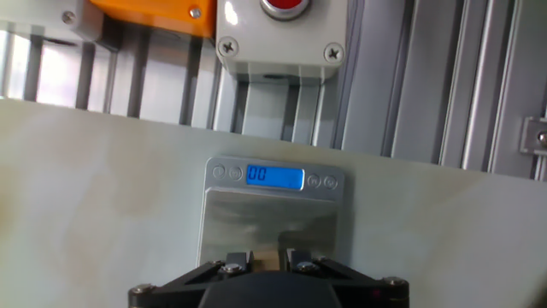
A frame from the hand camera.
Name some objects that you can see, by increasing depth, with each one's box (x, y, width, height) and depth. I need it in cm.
- grey emergency stop box: [216, 0, 132, 85]; 21.3 cm
- silver digital scale: [198, 157, 146, 107]; 28.3 cm

